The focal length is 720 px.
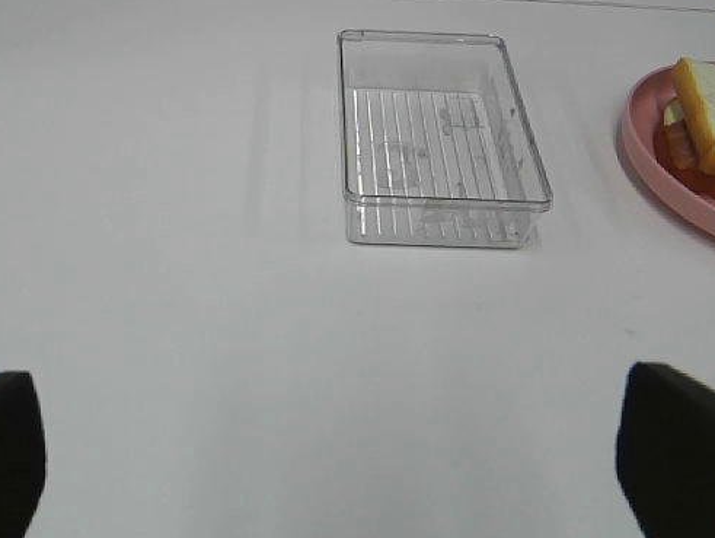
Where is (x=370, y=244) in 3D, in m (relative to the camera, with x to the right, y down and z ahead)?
(0.009, -0.017, 0.481)

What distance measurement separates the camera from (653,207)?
0.532 metres

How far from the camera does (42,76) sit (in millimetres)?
556

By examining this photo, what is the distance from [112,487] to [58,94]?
0.324 m

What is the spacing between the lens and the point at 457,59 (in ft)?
1.893

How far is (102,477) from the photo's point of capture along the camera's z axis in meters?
0.361

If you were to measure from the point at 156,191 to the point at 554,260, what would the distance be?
275 mm

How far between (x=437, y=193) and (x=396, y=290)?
98 millimetres

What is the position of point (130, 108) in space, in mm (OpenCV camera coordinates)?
(-175, -123, 542)

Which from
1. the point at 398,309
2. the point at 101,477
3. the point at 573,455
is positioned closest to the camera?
the point at 101,477

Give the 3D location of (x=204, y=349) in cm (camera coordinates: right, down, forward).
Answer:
(-8.8, 4.6, 41.5)

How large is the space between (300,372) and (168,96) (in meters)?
0.269

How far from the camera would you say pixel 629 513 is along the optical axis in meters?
0.380

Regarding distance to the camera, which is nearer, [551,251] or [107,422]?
[107,422]

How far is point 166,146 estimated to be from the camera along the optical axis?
520mm

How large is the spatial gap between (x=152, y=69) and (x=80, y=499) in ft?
1.162

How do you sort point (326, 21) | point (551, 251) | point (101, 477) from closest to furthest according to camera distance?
1. point (101, 477)
2. point (551, 251)
3. point (326, 21)

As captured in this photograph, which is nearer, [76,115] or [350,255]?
[350,255]

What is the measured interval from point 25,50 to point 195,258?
267mm

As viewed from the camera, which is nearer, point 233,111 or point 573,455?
point 573,455

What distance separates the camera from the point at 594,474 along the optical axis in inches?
15.41

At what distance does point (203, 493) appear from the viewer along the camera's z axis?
0.361 m

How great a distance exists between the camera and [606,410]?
418 mm
